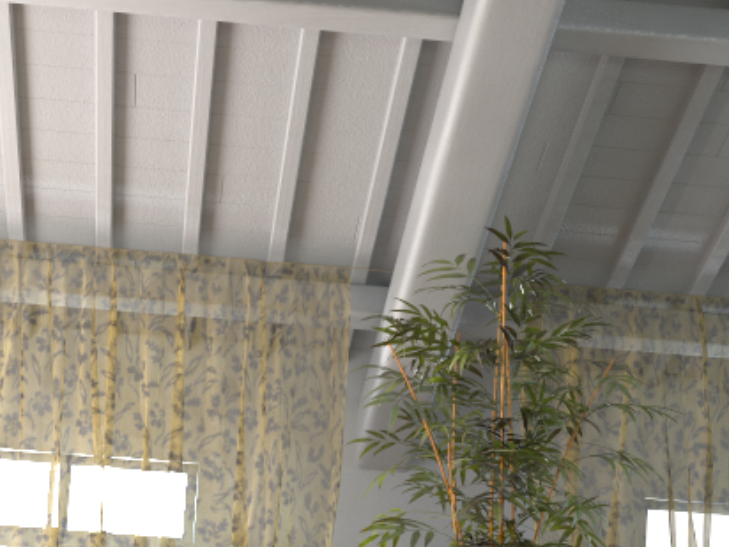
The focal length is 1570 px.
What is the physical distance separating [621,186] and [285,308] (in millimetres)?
6922

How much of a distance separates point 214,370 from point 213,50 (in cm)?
810

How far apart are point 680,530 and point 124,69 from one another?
784 cm

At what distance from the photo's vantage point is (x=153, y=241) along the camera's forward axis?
7.79 metres

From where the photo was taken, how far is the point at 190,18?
628 cm

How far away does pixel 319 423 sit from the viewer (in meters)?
14.2

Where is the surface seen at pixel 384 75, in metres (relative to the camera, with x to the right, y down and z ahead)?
(0.08, -0.85, 6.90)

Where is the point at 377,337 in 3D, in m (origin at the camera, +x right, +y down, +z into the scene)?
(0.06, 0.32, 7.87)

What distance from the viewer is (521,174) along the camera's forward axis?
7420mm

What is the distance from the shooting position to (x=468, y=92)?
617 cm

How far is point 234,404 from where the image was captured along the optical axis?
1449 cm

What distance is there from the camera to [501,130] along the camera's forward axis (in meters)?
6.34

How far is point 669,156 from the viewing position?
23.8 feet

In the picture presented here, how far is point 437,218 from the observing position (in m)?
6.77

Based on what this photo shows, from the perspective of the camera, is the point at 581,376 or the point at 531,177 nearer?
the point at 531,177

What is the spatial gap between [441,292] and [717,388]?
20.7 ft

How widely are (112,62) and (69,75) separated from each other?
260 mm

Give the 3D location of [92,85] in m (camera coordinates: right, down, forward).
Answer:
(-1.20, -0.82, 6.93)

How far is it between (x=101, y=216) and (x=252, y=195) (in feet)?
2.41

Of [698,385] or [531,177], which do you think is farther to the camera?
[698,385]

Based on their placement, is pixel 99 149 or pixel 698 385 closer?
pixel 99 149
